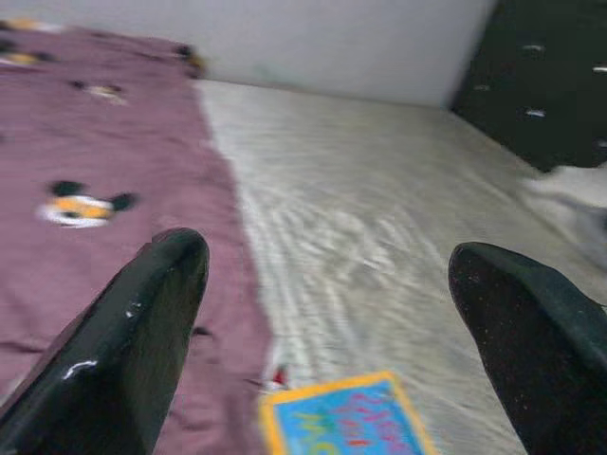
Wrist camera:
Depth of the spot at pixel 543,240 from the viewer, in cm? The spot at pixel 543,240 sits about 95.0cm away.
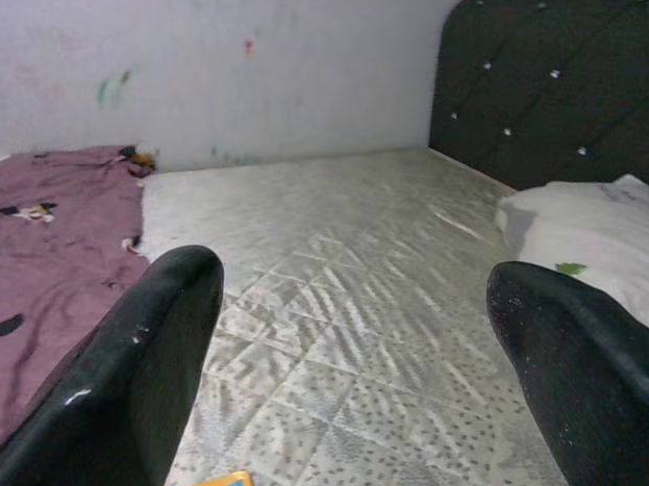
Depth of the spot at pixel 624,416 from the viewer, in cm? The spot at pixel 624,416 sits about 6.0cm away.
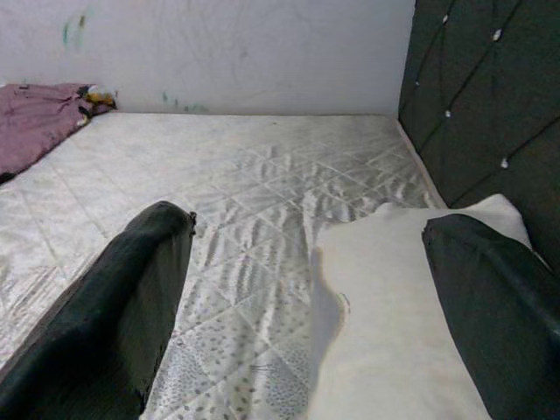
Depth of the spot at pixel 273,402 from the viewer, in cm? The spot at pixel 273,402 sits about 47.1cm away.
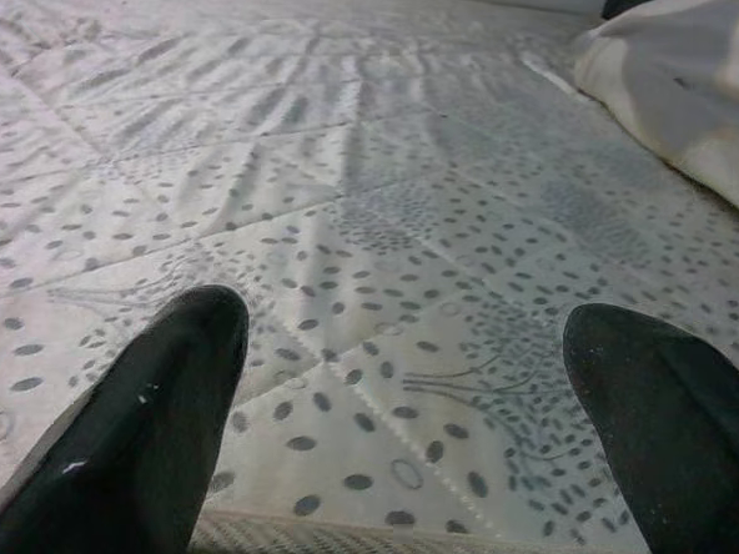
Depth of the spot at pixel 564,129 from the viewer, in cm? The spot at pixel 564,129 sits about 52.0cm away.
